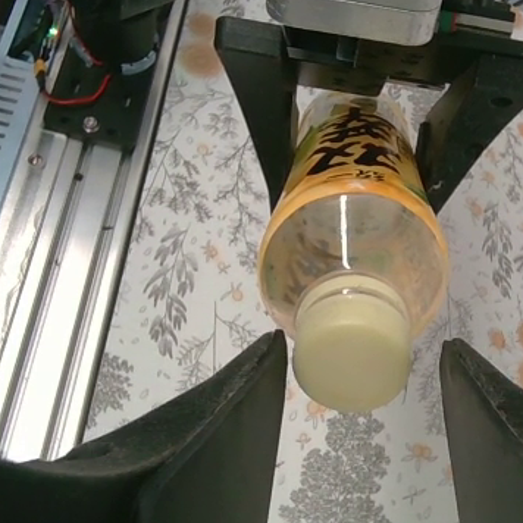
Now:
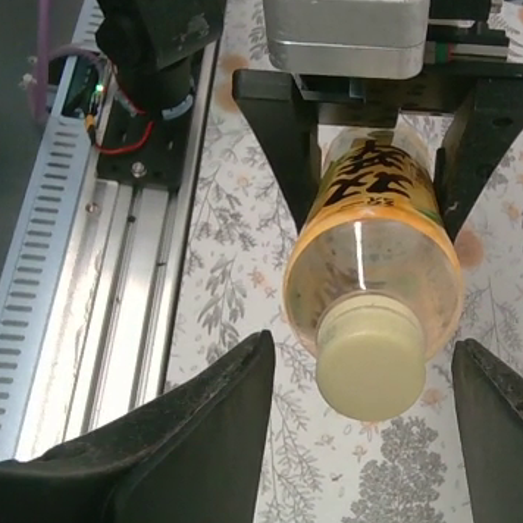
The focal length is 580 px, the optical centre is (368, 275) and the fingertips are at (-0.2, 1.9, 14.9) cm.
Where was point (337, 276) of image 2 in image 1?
[308, 248]
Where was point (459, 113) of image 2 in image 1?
[453, 88]
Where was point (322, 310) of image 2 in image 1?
[298, 286]
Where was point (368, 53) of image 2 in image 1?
[377, 12]
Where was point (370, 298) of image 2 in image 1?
[357, 280]
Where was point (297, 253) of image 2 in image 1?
[278, 223]
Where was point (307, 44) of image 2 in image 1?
out of view
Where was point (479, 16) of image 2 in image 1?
out of view
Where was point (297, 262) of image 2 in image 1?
[276, 232]
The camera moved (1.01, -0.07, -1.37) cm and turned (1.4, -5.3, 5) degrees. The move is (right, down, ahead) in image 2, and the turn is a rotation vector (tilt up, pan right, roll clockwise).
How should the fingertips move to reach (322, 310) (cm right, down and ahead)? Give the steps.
Match in image 1: (298, 286)
Lens distortion: small
Corrected for the turn = (298, 286) rotated by (-1.4, 5.3, -5) degrees = (354, 304)
Parallax in x = 354 - 322 = 32 px
Pixels from centre = 354 - 368 = -14 px
Depth = (focal length * move right - pixels from centre * move ahead) / parallax = (580 * 1.01 - (-14) * (-1.37)) / 32 = (585.8 - 19.18) / 32 = 566.62 / 32 = 17.7 cm
Right of the camera = (x - centre x) * depth / focal length = (322 - 368) * 17.7 / 580 = -1.4 cm
Down from the camera = (y - centre y) * depth / focal length = (310 - 275) * 17.7 / 580 = 1.1 cm
Offset = (right, down, depth) - fingertips = (-1.4, 1.1, 17.7) - (-0.2, 1.9, 14.9) = (-1.2, -0.8, 2.8) cm
Between the fingers? no
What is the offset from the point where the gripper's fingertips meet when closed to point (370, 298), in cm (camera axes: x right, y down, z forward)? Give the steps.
Match in image 1: (357, 280)
Lens distortion: small
Corrected for the turn = (357, 280) rotated by (-1.4, 5.3, -5) degrees = (412, 293)
Parallax in x = 412 - 370 = 42 px
Pixels from centre = 412 - 368 = 44 px
Depth = (focal length * move right - pixels from centre * move ahead) / parallax = (580 * 1.01 - 44 * (-1.37)) / 42 = (585.8 - (-60.28)) / 42 = 646.08 / 42 = 15.4 cm
Right of the camera = (x - centre x) * depth / focal length = (370 - 368) * 15.4 / 580 = 0.1 cm
Down from the camera = (y - centre y) * depth / focal length = (298 - 275) * 15.4 / 580 = 0.6 cm
Offset = (right, down, depth) - fingertips = (0.1, 0.6, 15.4) - (-0.2, 1.9, 14.9) = (0.3, -1.3, 0.5) cm
Between the fingers? maybe
